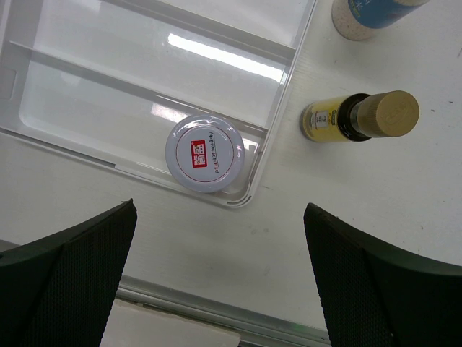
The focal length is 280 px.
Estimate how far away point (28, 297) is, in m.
0.072
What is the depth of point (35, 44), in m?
0.293
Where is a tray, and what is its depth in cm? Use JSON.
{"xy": [99, 76], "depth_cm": 29.9}
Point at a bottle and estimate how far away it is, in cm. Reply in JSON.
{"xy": [358, 117], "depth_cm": 18.9}
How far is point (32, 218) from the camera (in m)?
0.328
